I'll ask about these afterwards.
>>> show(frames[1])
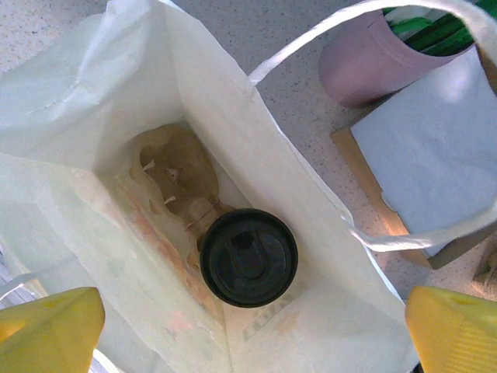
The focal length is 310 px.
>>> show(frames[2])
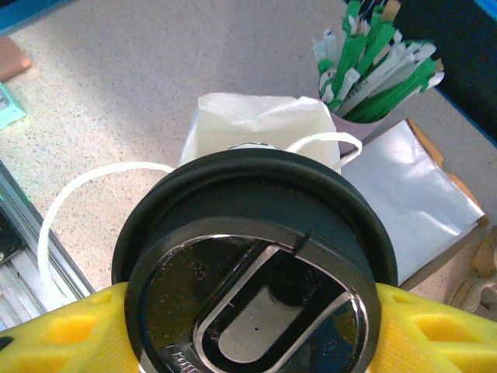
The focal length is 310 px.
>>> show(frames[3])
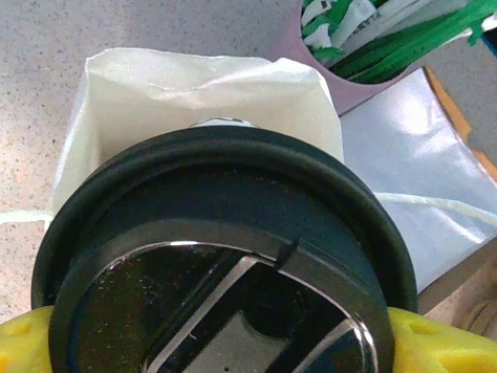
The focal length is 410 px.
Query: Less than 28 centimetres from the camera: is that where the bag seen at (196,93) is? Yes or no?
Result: yes
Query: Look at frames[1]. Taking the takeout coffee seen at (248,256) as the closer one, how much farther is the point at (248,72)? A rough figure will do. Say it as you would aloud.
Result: fourteen centimetres
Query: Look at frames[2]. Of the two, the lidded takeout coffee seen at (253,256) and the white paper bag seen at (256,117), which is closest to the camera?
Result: the lidded takeout coffee
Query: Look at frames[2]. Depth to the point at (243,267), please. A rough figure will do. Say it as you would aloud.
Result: seven centimetres
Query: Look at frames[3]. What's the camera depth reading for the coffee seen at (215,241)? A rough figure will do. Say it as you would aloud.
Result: seven centimetres
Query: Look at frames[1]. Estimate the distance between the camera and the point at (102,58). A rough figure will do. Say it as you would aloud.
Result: sixteen centimetres
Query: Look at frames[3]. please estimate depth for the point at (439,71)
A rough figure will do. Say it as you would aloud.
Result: fifty-four centimetres
